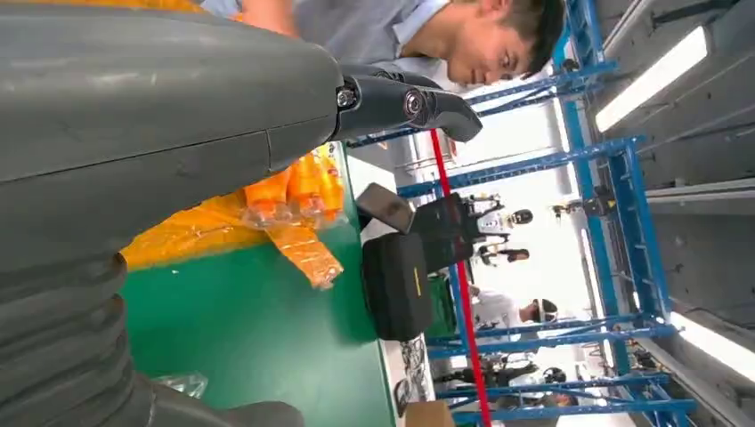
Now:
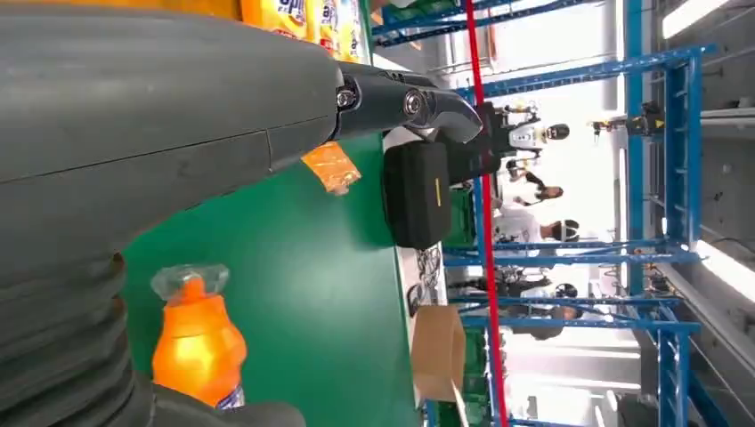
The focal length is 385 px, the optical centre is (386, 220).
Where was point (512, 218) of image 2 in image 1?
[490, 304]
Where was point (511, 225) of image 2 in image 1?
[490, 312]
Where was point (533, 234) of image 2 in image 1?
[513, 318]
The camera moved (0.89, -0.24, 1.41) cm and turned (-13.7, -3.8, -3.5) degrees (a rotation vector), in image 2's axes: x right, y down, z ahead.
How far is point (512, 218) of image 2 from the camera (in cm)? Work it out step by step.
Match in image 1: (490, 304)
Lens distortion: small
Corrected for the turn = (490, 304) rotated by (13.7, 3.8, 3.5) degrees = (513, 218)
Disparity in x = 513 - 512 = 1 px, too small to triangulate
Depth ≈ 169.1 cm
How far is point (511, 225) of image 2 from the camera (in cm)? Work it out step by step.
Match in image 1: (490, 312)
Lens distortion: small
Corrected for the turn = (490, 312) rotated by (13.7, 3.8, 3.5) degrees = (511, 226)
Disparity in y = 226 - 225 = 1 px, too small to triangulate
Depth ≈ 169.0 cm
